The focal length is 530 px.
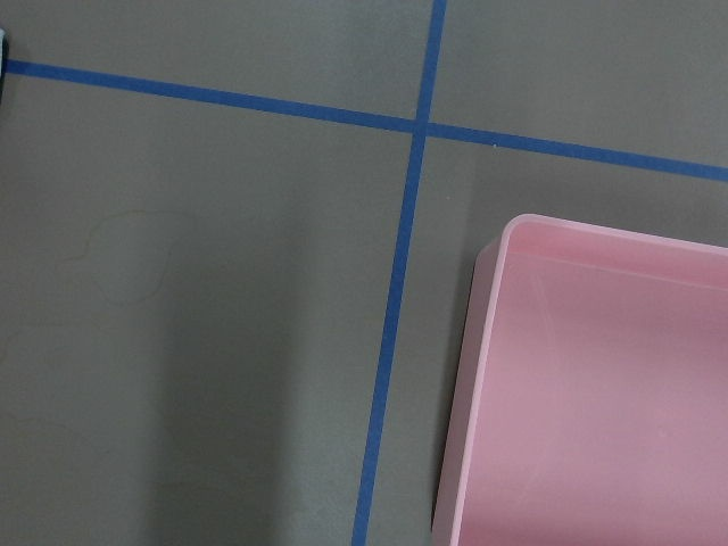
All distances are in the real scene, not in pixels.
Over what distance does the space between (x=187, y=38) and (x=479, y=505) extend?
40.9 centimetres

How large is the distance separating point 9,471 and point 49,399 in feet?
0.197

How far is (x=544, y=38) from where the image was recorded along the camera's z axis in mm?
399

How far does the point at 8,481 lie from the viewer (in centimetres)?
38.4

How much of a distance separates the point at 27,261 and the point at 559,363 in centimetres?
40.1

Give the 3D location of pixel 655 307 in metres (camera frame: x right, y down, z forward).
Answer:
(0.216, 0.027, 0.391)

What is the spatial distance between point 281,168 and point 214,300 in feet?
0.362

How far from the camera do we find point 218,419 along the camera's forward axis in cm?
38.8

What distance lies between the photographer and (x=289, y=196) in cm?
39.3

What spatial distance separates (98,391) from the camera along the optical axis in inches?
15.24

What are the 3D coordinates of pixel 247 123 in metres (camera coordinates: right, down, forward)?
(-0.088, -0.111, 0.394)

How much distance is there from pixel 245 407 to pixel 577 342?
0.251m

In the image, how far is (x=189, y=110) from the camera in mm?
393

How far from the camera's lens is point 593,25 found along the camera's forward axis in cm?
39.9

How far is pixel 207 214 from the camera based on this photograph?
392mm

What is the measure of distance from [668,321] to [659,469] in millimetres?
109

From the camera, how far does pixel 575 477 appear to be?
1.266 feet

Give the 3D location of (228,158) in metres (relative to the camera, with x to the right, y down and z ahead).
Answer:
(-0.103, -0.084, 0.393)
